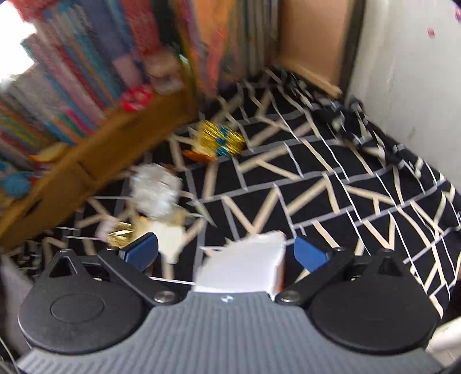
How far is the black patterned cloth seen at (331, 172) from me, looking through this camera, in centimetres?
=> 30.4 centimetres
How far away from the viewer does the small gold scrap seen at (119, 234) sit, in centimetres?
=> 26.3 centimetres
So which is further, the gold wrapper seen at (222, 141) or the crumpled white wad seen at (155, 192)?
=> the gold wrapper
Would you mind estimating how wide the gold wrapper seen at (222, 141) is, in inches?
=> 3.0 inches
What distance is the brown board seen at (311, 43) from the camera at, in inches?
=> 12.1 inches
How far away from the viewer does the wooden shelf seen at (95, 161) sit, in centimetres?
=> 31.0 centimetres
